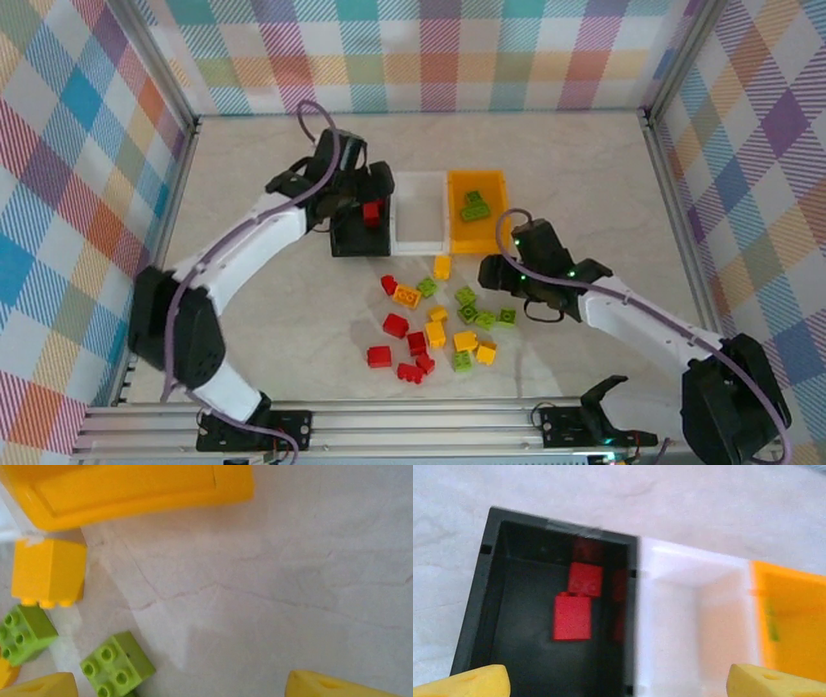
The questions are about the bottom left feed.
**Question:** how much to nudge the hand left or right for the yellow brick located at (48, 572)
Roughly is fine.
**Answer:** Left: 8 cm.

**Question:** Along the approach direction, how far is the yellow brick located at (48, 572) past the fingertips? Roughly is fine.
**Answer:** 9 cm.

